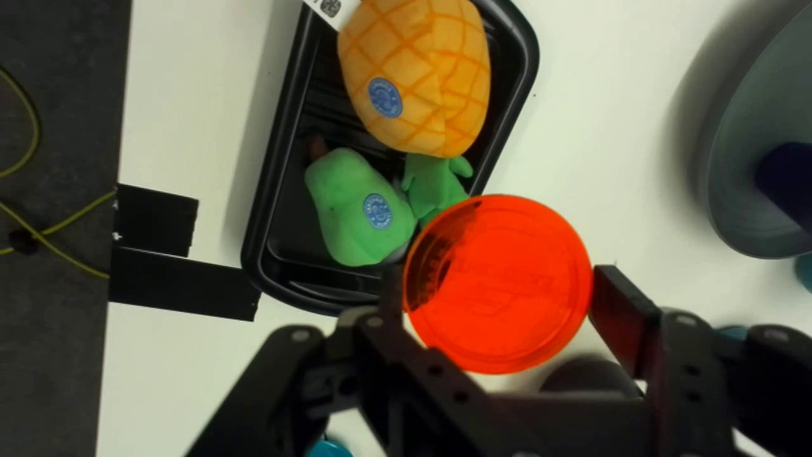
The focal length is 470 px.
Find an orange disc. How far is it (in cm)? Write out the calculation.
Pixel: (507, 298)
Endpoints: (422, 231), (574, 335)
Apparent size = √((574 - 422)² + (335 - 231)²) = 184 px
Actual size ≈ 6.4 cm
Distance = focal length · actual size / apparent size = 470 · 6.4 / 184 = 16.3 cm
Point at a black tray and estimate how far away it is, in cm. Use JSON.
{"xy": [285, 235], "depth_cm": 35.1}
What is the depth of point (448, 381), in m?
0.092
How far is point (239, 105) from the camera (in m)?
0.303
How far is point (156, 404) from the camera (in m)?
0.410
